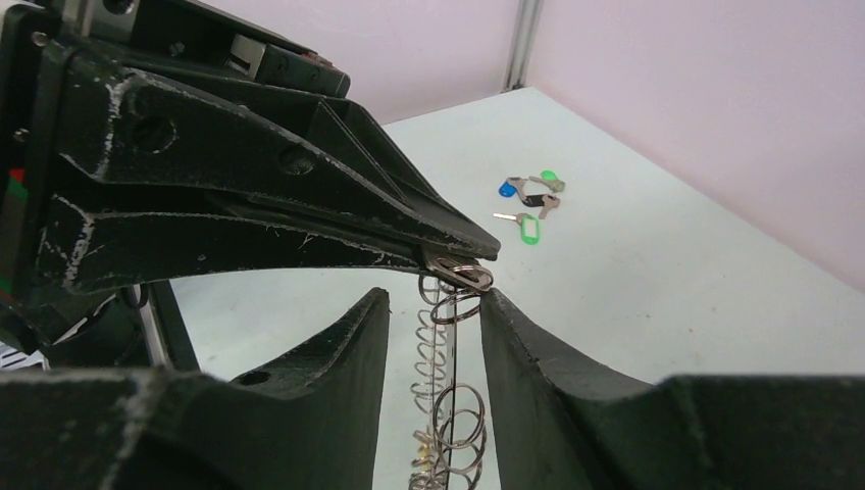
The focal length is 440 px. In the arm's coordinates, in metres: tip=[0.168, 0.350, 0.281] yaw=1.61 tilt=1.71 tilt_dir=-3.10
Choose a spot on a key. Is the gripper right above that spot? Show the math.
Key: at (456, 270)
Spot straight below the gripper: (434, 297)
Offset right in the picture ≈ 0.006 m
Offset up in the picture ≈ 0.000 m
Picture right, in the arm's axes = (cos(yaw), sin(yaw)) = (cos(1.61), sin(1.61)) = (-0.039, 0.999)
Picture up, in the arm's axes = (-sin(yaw), cos(yaw)) = (-0.999, -0.039)
Move = offset right · picture right + offset up · picture up = 0.006 · (-0.039, 0.999) + 0.000 · (-0.999, -0.039) = (0.000, 0.006) m
New position = tip + move = (0.168, 0.350) + (0.000, 0.006) = (0.168, 0.356) m
Length of the move = √(0.000² + 0.006²) = 0.006 m
Lined up (within 0.02 m)? 0.006 < 0.02, so yes
